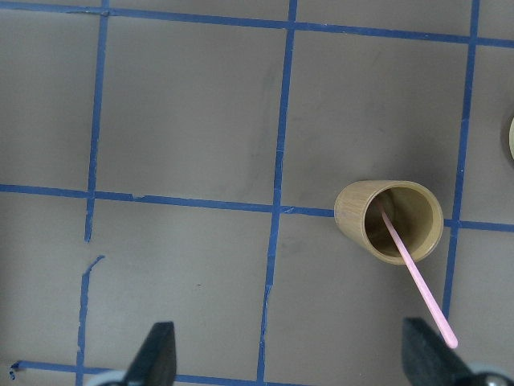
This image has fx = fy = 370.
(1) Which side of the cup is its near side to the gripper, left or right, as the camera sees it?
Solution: Left.
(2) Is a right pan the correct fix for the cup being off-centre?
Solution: Yes.
